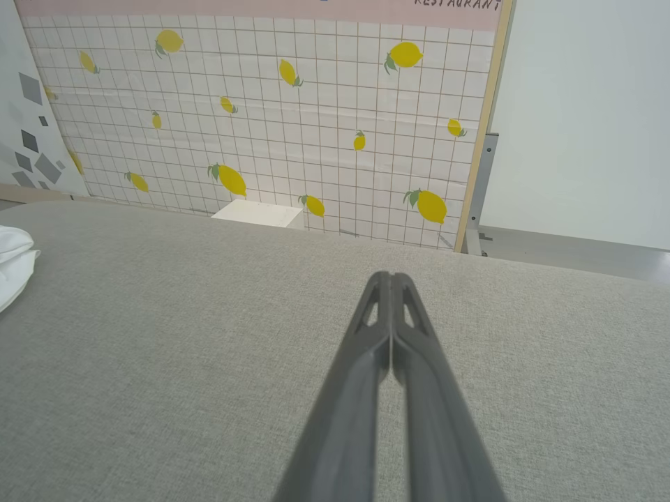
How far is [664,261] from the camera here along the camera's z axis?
2.919 ft

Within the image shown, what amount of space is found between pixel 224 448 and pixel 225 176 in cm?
89.8

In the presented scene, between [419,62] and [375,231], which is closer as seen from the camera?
[419,62]

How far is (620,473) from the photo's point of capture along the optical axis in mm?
194

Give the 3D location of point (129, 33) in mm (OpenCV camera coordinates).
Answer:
(-501, -535, 891)

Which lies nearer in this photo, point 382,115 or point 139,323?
point 139,323

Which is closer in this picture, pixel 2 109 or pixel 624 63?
pixel 624 63

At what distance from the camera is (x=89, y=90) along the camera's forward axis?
1018 millimetres

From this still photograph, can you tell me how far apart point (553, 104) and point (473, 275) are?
2.283 ft

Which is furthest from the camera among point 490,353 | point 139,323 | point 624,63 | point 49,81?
point 49,81

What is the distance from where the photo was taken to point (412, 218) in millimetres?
901

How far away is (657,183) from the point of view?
79.7 cm

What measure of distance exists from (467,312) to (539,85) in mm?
763

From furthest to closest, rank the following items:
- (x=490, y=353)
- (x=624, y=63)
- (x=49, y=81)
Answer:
(x=49, y=81)
(x=624, y=63)
(x=490, y=353)

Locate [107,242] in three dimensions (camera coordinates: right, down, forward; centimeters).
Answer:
(-27.5, -1.1, 45.5)

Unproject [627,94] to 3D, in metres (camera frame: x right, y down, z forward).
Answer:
(0.701, -0.379, 0.731)

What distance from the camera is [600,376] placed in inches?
10.01

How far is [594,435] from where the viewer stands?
21.5cm

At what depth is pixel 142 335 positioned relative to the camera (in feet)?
1.02

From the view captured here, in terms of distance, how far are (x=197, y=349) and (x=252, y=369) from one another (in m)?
0.05

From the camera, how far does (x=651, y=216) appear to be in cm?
84.3

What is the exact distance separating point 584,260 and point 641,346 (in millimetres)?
839

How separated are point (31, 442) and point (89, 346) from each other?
8.0 centimetres
